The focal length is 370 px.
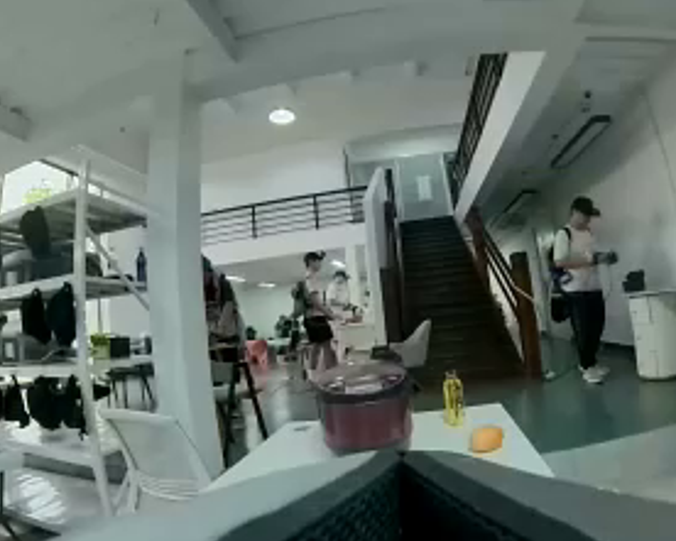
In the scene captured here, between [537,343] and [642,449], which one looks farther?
[537,343]

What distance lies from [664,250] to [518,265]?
140.0cm

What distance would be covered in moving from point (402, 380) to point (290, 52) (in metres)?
1.94

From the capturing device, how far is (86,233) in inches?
64.51

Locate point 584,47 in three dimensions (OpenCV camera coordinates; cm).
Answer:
(172.8, -163.7, 205.9)

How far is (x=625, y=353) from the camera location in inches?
130.07

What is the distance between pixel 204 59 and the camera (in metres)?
2.09

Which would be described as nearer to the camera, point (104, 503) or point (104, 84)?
point (104, 503)

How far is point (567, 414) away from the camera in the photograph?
207.2cm

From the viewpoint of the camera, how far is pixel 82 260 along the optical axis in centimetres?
158.6

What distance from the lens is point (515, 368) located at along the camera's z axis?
3568 mm

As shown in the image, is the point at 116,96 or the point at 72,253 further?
the point at 116,96

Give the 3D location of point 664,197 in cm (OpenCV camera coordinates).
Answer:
(279.5, -65.1, 242.1)

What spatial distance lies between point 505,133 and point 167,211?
2881 mm

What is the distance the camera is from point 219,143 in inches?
279.70

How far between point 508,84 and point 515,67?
283 mm

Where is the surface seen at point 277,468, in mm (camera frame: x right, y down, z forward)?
(-166, 515, 898)

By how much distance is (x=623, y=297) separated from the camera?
3320 mm

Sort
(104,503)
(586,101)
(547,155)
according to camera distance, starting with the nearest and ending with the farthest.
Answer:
(104,503) < (586,101) < (547,155)

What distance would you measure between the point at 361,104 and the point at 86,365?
253.81 inches

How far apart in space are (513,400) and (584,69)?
9.101ft

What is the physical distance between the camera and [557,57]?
191.2 centimetres

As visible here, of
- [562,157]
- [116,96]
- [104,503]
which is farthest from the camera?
[562,157]
